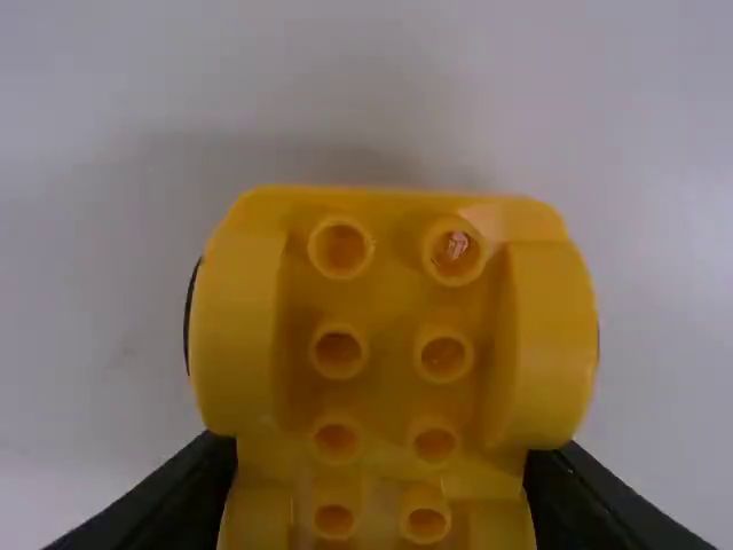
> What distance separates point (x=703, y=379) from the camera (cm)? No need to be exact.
11 cm
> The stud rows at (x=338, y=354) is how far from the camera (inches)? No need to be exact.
3 in
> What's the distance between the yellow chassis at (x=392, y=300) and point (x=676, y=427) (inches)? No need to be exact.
4 in
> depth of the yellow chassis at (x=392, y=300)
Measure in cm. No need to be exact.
7 cm
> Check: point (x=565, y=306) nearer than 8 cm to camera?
yes
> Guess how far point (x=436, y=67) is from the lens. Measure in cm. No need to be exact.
9 cm
